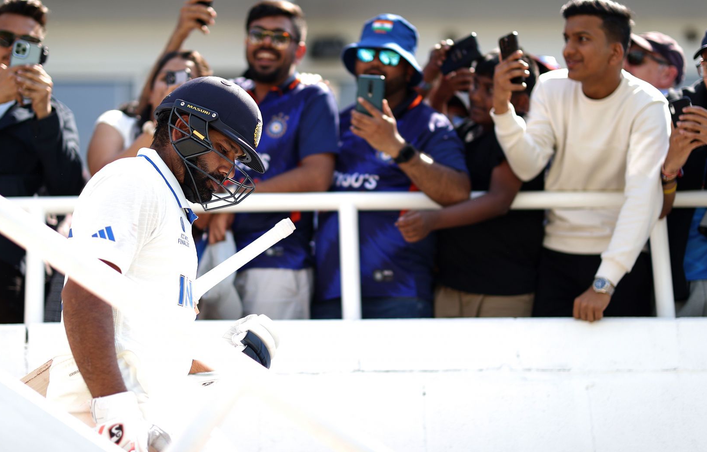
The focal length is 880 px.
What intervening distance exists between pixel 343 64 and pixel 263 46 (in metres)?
0.48

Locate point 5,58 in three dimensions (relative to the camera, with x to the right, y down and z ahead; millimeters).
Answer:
(-1855, -891, 4621)

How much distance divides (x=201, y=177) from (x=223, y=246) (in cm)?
173

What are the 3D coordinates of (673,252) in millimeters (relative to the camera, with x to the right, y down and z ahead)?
(1599, 130, 4439)

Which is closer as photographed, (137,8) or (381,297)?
(381,297)

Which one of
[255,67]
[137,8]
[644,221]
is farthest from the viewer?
[137,8]

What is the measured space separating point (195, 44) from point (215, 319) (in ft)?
19.6

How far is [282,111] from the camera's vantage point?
4.77 metres

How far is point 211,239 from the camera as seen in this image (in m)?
4.46

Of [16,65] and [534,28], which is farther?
[534,28]

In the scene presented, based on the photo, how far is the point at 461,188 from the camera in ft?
14.4

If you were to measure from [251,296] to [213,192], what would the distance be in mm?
1636

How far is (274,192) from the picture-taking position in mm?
4481

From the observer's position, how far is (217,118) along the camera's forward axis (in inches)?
106

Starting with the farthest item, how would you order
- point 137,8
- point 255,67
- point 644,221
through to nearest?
1. point 137,8
2. point 255,67
3. point 644,221

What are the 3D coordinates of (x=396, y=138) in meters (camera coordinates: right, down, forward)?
(0.21, -0.43, 4.32)

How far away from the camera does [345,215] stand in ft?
14.0

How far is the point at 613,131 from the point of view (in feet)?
14.3

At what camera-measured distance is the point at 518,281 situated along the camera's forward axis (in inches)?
177

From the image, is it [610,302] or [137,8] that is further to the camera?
[137,8]

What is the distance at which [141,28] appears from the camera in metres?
9.89

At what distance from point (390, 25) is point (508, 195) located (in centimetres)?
125

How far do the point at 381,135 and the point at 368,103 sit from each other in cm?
18
